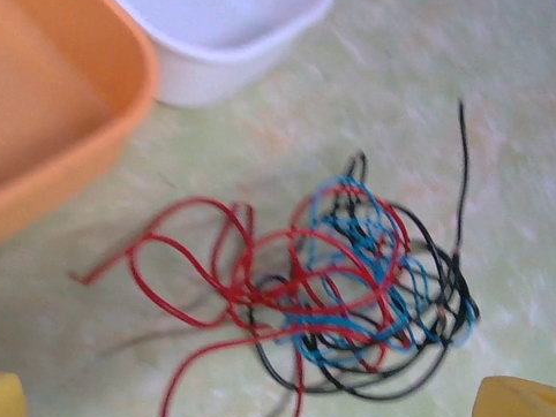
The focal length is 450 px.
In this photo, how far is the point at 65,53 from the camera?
27.2 centimetres

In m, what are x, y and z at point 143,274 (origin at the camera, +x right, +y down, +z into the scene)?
(-0.074, 0.037, 0.244)

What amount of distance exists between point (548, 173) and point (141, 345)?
15.97 inches

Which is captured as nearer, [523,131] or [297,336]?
[297,336]

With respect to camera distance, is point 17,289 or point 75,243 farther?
point 75,243

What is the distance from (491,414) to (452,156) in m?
0.34

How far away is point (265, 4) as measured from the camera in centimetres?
36.7

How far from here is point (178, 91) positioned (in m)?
0.28

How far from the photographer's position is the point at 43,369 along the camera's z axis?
0.20 metres

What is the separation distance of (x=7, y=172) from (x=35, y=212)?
1.63 inches

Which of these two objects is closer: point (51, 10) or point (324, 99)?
point (51, 10)

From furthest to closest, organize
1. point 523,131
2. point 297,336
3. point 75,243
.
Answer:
point 523,131
point 297,336
point 75,243

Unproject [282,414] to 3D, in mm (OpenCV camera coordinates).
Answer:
(2, 112, 242)

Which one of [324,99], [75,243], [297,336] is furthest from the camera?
[324,99]

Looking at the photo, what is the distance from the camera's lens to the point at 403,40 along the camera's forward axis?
1.467 ft

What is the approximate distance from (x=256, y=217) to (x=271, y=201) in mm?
18

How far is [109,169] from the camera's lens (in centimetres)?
25.8

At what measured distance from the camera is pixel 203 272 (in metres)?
0.25

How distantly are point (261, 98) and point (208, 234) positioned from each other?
4.81 inches

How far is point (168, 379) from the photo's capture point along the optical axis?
0.23 metres

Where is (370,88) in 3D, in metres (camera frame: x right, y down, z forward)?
(0.078, -0.102, 0.397)

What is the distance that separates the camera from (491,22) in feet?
1.75

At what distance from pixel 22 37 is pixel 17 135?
7.2 cm
